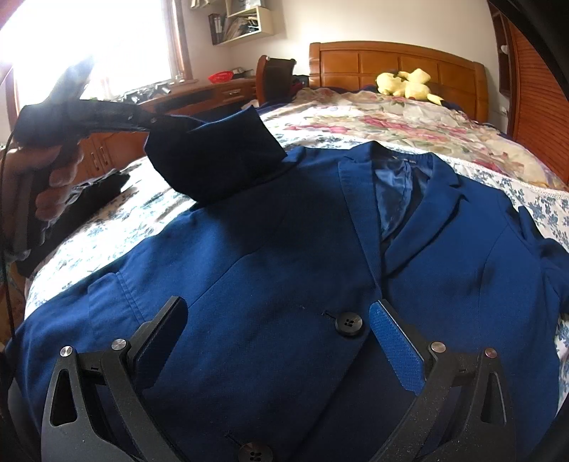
Operator: please estimate depth for the spot at (233, 310)
Use millimetres.
Robot: It's roughly 144 millimetres from the lens.
Operator: What's the distance from my viewpoint to the spot at (157, 393) (millimetres)?
Robot: The depth is 95 millimetres.
Operator: Give a pixel on any blazer sleeve, and its distance along the optical axis in millimetres.
Robot: (212, 161), 252 millimetres
